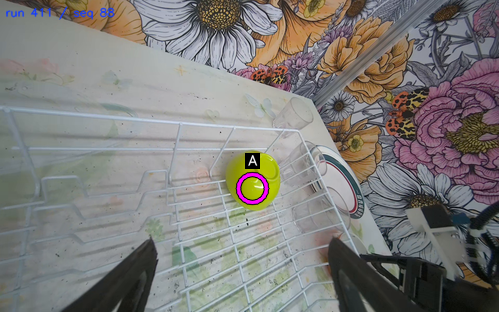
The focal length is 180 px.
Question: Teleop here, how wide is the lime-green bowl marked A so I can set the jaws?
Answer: 3.9in

